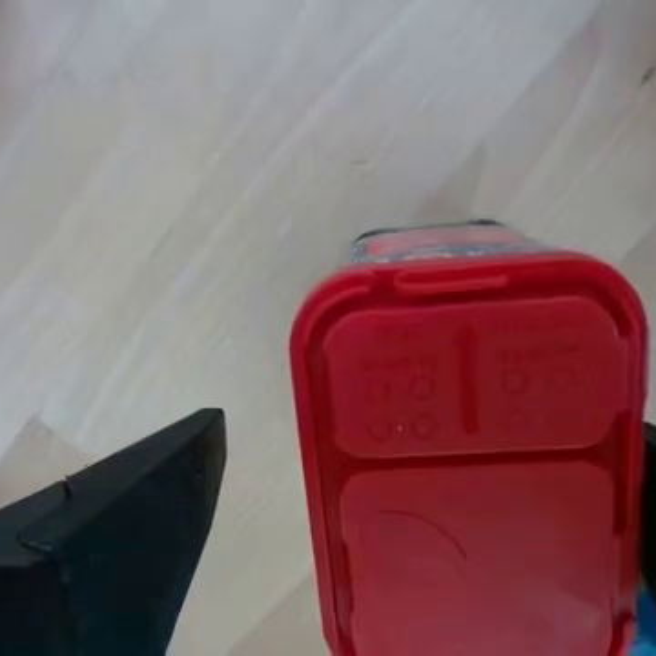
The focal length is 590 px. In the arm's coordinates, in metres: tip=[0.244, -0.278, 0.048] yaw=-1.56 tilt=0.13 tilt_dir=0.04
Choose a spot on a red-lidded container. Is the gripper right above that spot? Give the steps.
Red-lidded container: pixel (469, 463)
Where the gripper would land: (409, 436)
Offset right in the picture ≈ 0.005 m
Offset up in the picture ≈ 0.008 m (measured parallel to the ground, though from here the point appears below the landing spot)
Picture right, in the arm's axes = (cos(yaw), sin(yaw)) = (cos(-1.56), sin(-1.56)) = (0.011, -1.000)
Picture up, in the arm's axes = (-sin(yaw), cos(yaw)) = (1.000, 0.011)
Move = offset right × picture right + offset up × picture up = 0.005 × (0.011, -1.000) + 0.008 × (1.000, 0.011) = (0.008, -0.005) m
New position = tip + move = (0.244, -0.278) + (0.008, -0.005) = (0.252, -0.283) m
Distance to move = √(0.008² + (-0.005)²) = 0.009 m
Lined up (within 0.02 m)? 0.009 < 0.02, so yes
